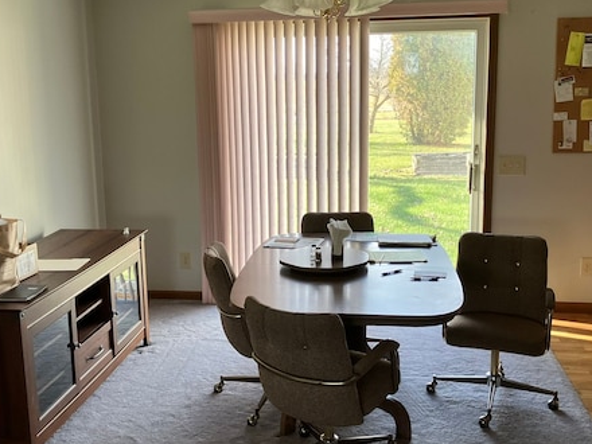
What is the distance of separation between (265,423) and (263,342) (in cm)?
86

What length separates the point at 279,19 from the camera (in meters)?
4.43

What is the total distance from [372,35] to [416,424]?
264 cm

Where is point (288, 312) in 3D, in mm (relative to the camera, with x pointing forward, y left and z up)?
(2225, 25, -308)

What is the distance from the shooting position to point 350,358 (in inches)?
91.0

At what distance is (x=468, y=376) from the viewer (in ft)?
11.5

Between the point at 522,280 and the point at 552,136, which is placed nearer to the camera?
the point at 522,280

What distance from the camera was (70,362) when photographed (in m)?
3.07

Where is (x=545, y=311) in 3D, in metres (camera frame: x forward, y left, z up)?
(3.11, -1.19, -0.43)

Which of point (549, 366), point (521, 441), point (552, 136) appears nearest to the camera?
point (521, 441)

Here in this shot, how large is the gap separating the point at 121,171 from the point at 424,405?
9.19ft

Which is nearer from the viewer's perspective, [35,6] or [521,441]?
[521,441]

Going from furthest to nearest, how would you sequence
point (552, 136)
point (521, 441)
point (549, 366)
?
point (552, 136) → point (549, 366) → point (521, 441)

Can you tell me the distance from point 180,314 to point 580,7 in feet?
11.1

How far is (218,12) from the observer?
14.5 feet

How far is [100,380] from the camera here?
3.39m

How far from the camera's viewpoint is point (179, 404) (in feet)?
10.8

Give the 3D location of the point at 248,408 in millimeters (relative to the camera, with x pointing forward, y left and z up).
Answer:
(3243, 235, -918)

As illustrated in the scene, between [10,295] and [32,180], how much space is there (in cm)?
132

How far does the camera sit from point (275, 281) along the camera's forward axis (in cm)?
278

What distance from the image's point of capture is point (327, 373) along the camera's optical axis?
2.30 metres

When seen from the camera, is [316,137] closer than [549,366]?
No

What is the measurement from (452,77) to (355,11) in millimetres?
1917
